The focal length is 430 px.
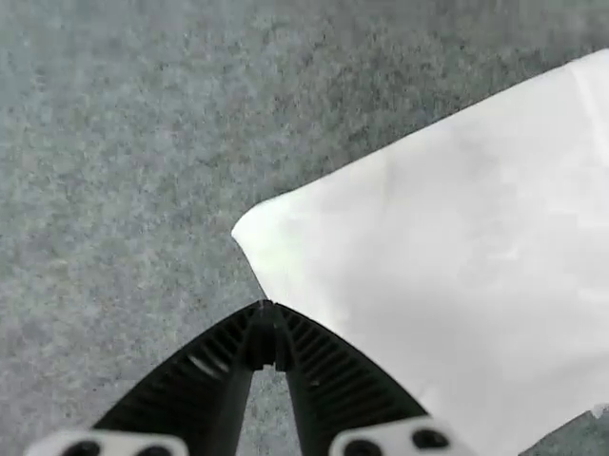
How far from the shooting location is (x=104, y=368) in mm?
208

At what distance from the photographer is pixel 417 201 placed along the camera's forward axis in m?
0.193

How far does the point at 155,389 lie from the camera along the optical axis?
87 millimetres

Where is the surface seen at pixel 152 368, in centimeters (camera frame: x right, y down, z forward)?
(-6.8, 6.9, 20.7)

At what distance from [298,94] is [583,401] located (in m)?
0.200

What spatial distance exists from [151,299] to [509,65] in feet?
0.620

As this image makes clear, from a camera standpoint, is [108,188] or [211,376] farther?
[108,188]

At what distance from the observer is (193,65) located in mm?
185

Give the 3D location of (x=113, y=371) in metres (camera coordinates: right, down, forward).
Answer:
(-0.087, 0.071, 0.208)

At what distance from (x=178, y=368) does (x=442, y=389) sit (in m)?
0.157

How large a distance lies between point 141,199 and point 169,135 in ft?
0.103

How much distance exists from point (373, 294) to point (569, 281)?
8.9 cm

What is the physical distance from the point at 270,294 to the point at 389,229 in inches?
2.45

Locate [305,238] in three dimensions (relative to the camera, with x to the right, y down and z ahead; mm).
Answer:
(5, 7, 196)

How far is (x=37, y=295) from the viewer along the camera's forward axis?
0.663ft

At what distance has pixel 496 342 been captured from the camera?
204mm

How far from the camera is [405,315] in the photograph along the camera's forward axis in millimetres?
202

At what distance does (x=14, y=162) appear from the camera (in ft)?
0.631

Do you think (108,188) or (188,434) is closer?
(188,434)

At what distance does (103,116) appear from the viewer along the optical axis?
189mm

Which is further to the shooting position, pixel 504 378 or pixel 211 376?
pixel 504 378
